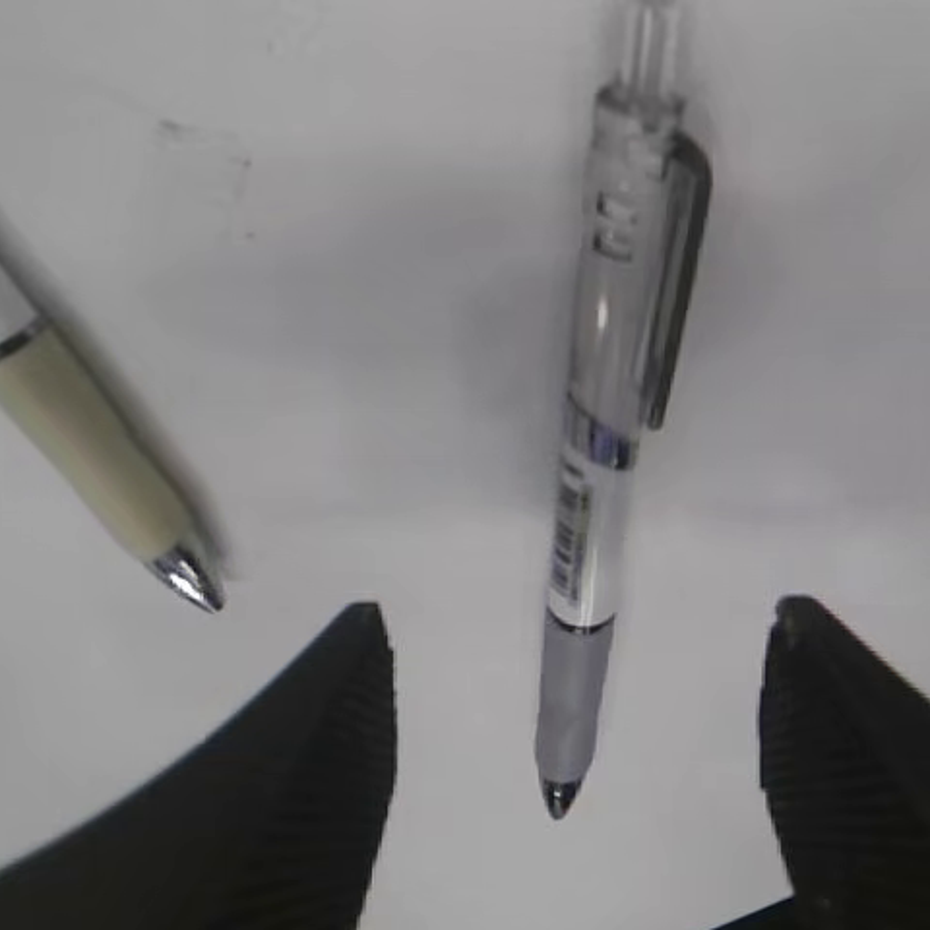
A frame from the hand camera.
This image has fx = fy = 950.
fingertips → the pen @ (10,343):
0.09 m.
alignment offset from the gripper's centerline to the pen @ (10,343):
0.08 m left, 0.03 m up.
